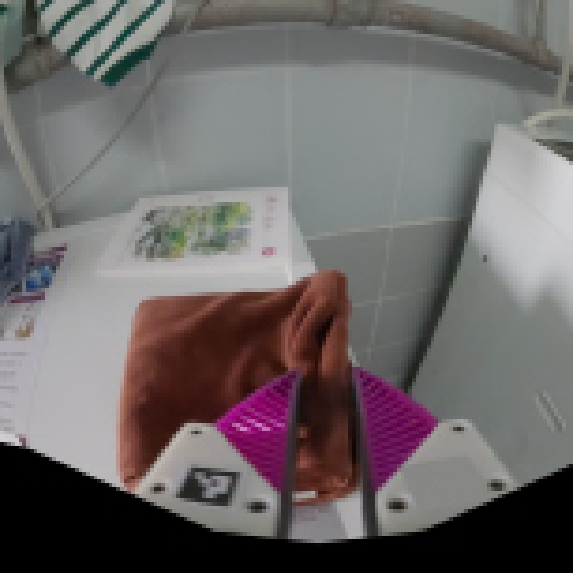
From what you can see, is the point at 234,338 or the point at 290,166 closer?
the point at 234,338

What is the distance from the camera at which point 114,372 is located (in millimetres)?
258

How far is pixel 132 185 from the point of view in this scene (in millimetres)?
461

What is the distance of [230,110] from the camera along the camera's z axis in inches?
16.45

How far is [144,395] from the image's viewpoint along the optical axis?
0.19 meters

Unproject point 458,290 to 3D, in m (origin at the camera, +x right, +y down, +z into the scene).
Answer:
(0.350, 0.015, 0.607)

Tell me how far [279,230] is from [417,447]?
326 millimetres

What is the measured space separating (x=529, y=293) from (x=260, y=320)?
1.366 ft

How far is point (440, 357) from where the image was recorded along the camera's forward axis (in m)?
0.71

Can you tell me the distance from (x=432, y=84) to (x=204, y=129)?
1.249 ft

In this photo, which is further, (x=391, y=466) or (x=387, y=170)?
(x=387, y=170)

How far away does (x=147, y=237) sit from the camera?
0.39 metres

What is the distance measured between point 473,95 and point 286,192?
1.306ft

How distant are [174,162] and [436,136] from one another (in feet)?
1.48

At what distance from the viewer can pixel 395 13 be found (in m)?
0.28

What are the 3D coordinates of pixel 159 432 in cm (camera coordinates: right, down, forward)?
(-8.3, 9.5, 18.3)

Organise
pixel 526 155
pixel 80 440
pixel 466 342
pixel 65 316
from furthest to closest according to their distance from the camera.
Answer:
pixel 466 342 → pixel 526 155 → pixel 65 316 → pixel 80 440

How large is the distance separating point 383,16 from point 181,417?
0.46 metres

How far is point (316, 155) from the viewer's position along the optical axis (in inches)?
19.30

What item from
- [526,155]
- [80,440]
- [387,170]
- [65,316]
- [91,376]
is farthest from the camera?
[387,170]

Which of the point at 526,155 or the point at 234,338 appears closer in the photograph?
the point at 234,338

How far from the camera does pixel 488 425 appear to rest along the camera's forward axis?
1.683ft

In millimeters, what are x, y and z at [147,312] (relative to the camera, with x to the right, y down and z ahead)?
(-111, 23, 246)
